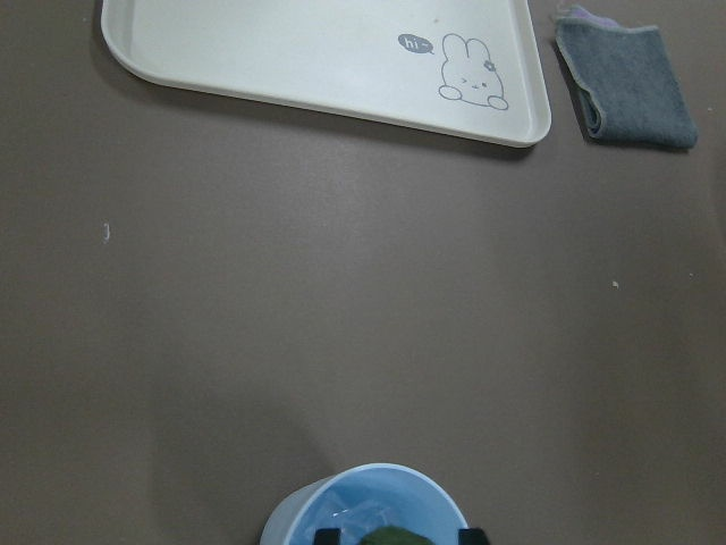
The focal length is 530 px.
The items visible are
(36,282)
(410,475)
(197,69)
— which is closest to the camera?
(410,475)

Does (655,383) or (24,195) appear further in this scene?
(655,383)

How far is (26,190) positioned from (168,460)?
148 mm

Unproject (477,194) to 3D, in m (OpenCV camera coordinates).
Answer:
(0.078, -0.056, 0.362)

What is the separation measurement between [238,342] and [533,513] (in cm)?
19.1

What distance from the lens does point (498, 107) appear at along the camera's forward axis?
0.395 metres

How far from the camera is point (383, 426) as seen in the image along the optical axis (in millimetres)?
284

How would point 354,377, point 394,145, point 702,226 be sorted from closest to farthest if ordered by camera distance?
point 354,377
point 394,145
point 702,226

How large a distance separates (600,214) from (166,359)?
0.324 m

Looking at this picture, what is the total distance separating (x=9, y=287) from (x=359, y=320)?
0.171 meters

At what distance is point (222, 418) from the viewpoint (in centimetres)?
25.6

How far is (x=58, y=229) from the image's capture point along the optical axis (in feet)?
0.844

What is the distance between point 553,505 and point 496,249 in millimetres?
159

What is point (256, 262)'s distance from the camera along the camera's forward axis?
11.35 inches

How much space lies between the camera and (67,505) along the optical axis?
0.730ft

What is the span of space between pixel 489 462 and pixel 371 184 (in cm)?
18.0

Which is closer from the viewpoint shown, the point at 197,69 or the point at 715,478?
the point at 197,69

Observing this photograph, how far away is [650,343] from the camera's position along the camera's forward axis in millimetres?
375

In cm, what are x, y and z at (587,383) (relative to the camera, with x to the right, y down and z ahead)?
(14.5, 7.0, 34.3)

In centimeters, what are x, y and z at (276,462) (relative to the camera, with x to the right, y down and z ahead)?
(-4.3, 9.1, 25.8)

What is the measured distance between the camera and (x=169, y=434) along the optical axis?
0.805 feet

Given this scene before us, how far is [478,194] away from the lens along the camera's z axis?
36.2cm

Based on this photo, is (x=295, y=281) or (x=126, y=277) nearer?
(x=126, y=277)
